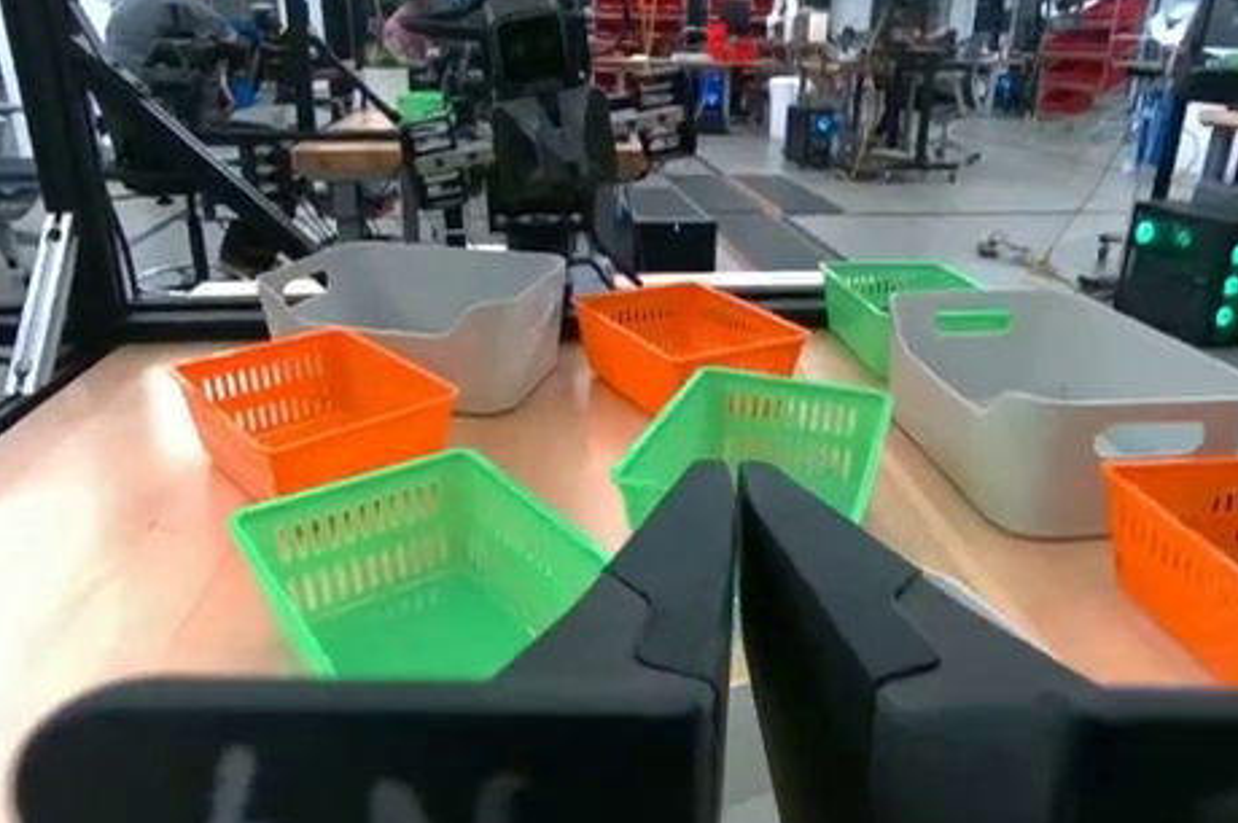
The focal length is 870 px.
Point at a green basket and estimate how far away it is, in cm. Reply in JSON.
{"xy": [418, 566], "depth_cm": 41.2}
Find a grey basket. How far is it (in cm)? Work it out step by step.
Position in the image: (472, 342)
Endpoints: (267, 316), (557, 337)
Size in the image = sqrt((557 - 267)^2 + (337 - 316)^2) = 291 px
Real size ≈ 20.6 cm
Depth = focal length * real size / size in the image = 870 * 20.6 / 291 = 61.6 cm
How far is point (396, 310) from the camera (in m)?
0.710
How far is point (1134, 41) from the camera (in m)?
4.304
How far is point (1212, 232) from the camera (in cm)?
312.1
